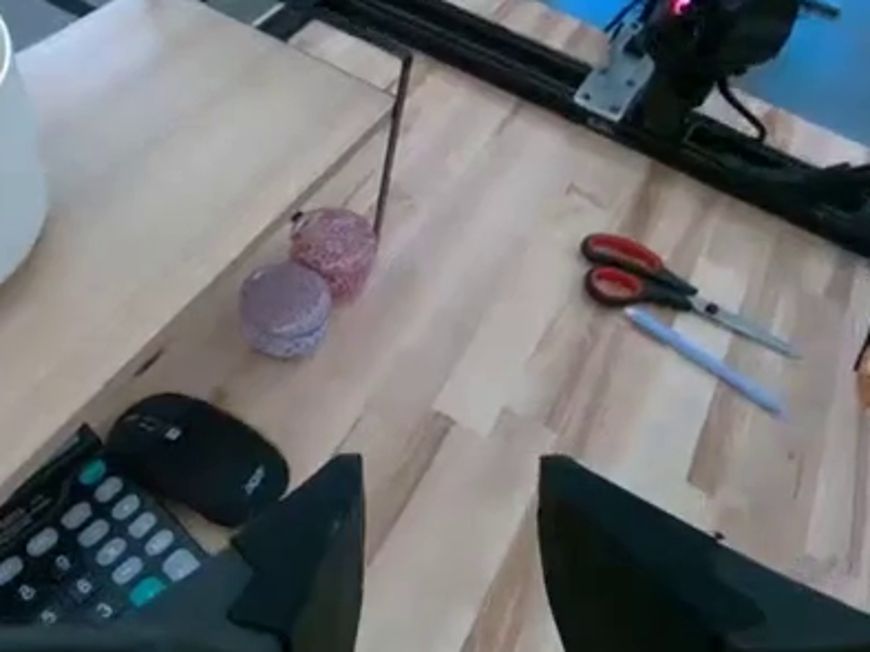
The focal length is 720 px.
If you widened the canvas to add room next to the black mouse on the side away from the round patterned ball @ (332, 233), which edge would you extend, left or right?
left

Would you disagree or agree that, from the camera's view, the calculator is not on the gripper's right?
agree

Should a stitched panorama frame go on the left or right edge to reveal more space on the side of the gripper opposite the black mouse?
right

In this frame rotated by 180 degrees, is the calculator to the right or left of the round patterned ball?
right

